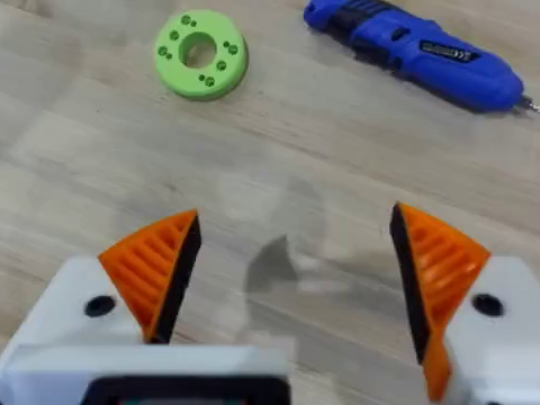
3D distance between the surface at [131, 198] and the screwdriver seen at [412, 54]:
29.7 cm
estimated depth of the screwdriver seen at [412, 54]:
35.8 cm
the surface at [348, 311] z-depth:
37.5 cm
the surface at [529, 240] range from camera:
36.4 cm
depth to the surface at [330, 147]:
39.4 cm
the surface at [15, 163] depth from viewpoint:
42.9 cm
the surface at [367, 241] range from camera:
38.0 cm
